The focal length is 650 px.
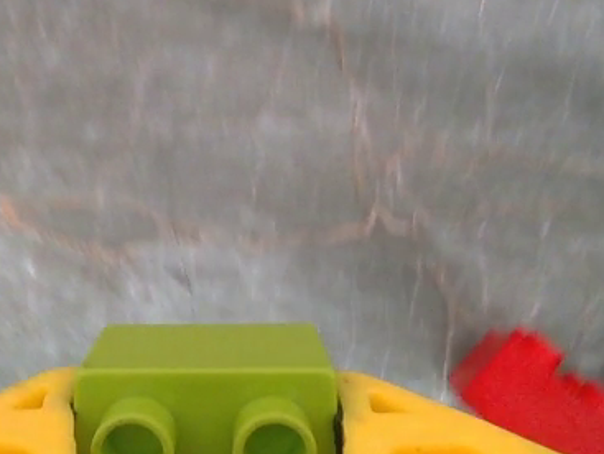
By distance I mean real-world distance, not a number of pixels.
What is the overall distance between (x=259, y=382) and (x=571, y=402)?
0.101 metres

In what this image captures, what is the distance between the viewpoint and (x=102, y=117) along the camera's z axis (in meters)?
0.209

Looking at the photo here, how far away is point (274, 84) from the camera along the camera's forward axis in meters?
0.203

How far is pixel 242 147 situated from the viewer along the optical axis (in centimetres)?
20.2

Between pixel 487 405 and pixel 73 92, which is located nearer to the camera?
pixel 487 405

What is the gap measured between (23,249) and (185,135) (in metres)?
0.067

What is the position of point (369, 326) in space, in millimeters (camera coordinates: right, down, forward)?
(19, 28, 193)

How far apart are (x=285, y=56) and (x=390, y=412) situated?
143 millimetres

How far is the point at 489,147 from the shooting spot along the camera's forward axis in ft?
0.633

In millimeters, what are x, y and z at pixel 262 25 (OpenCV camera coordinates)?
(-13, -66, 205)

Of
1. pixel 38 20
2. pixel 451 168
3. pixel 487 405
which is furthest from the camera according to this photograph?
pixel 38 20

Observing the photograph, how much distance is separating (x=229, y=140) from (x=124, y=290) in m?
0.059

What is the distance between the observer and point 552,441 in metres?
0.155

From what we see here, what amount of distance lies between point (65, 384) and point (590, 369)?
0.148 metres

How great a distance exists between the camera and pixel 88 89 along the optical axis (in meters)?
0.211

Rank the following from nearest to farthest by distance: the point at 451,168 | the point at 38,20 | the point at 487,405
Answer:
the point at 487,405 < the point at 451,168 < the point at 38,20

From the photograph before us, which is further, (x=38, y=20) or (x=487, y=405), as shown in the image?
(x=38, y=20)

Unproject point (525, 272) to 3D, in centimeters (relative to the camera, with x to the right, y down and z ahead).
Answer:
(6.1, 1.2, 18.9)

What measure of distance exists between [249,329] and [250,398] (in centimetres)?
1.8

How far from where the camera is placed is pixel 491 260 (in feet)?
0.625

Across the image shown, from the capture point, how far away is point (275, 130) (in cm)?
20.1

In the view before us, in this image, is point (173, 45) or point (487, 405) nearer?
point (487, 405)

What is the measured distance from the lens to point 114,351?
0.288ft
